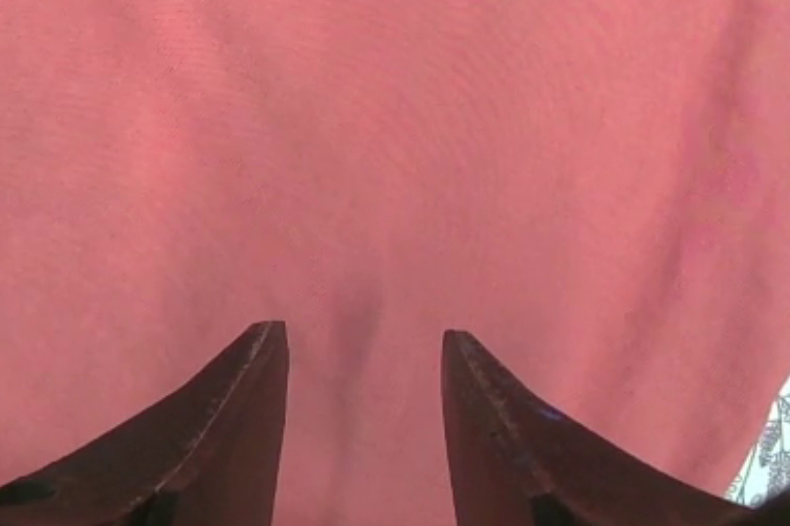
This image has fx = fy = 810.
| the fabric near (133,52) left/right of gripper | Left. |
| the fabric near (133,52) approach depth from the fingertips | 2in. |
